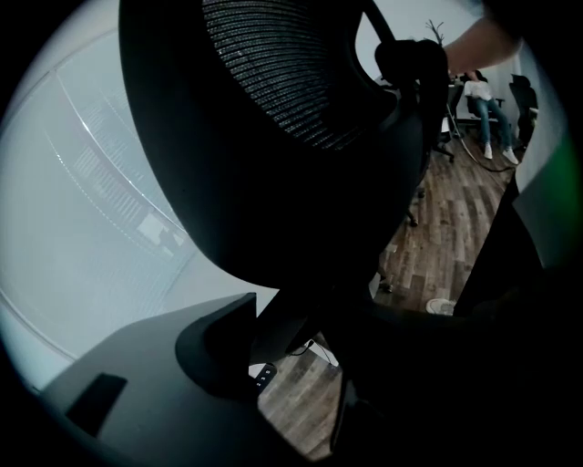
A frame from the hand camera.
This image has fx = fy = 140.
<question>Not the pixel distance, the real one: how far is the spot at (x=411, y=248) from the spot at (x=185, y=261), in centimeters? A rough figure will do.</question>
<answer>About 150 cm</answer>
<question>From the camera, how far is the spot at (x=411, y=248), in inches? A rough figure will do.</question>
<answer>About 35 in</answer>
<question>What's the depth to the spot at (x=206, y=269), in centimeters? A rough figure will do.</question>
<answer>About 64 cm</answer>
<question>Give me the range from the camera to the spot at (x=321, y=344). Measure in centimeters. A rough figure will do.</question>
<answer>About 78 cm</answer>
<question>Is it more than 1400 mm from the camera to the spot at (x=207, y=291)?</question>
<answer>No</answer>
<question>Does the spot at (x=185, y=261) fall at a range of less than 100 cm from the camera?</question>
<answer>Yes</answer>
